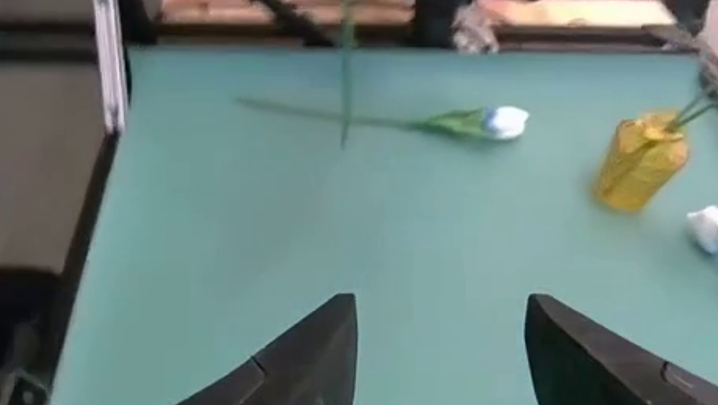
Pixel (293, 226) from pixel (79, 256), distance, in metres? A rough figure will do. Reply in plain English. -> Somewhere around 0.19 meters.
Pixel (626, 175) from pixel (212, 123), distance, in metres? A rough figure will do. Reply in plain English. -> Somewhere around 0.44 meters.
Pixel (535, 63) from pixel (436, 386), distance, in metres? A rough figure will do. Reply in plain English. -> Somewhere around 0.47 meters.
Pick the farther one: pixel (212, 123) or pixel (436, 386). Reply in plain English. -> I think pixel (212, 123).
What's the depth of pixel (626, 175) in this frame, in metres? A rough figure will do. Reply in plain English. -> It's 0.49 meters away.
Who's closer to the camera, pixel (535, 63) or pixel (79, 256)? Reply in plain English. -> It looks like pixel (79, 256) is nearer.
